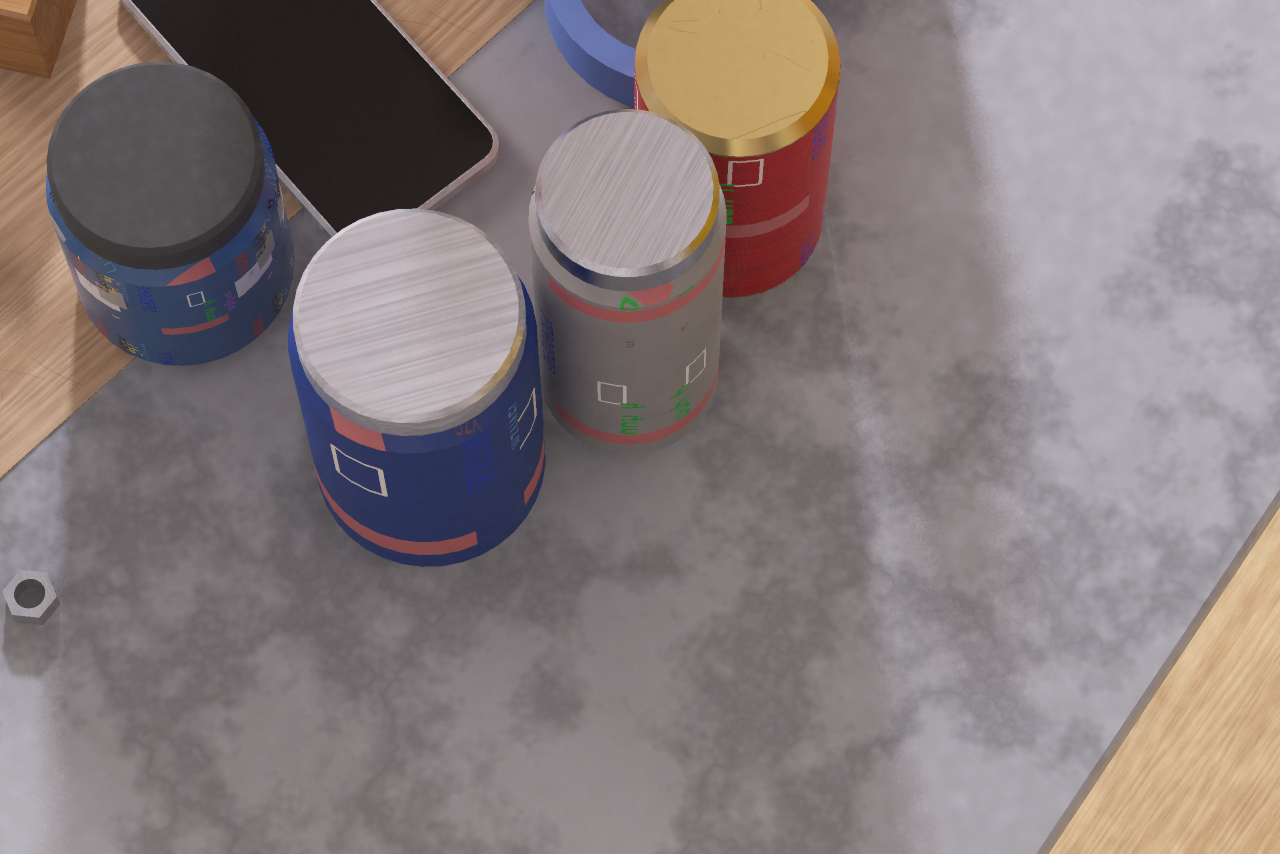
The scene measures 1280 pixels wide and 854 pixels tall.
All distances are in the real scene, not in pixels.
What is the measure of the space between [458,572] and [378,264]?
0.478 feet

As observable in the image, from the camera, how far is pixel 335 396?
1105 millimetres

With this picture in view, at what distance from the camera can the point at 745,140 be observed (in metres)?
1.148

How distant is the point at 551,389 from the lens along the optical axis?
3.988ft

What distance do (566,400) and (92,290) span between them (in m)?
0.162

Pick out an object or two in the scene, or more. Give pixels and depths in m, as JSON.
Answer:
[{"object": "jar", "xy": [628, 279], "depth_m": 1.101}, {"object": "nut", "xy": [25, 583], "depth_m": 1.218}]

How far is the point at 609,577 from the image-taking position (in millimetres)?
1224

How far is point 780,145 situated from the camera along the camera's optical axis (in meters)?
1.151

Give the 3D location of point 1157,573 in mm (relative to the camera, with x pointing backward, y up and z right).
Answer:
(-1224, -50, 175)

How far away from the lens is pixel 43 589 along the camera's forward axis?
4.008 ft

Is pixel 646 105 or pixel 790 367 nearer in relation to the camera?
pixel 646 105

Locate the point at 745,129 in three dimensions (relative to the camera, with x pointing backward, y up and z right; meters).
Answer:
(-1.149, 0.094, 0.033)

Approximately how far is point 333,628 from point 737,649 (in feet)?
0.446

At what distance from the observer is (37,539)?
1229 millimetres

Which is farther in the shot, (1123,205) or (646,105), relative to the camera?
(1123,205)

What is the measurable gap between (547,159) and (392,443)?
10.0cm

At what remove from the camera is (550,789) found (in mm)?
1197
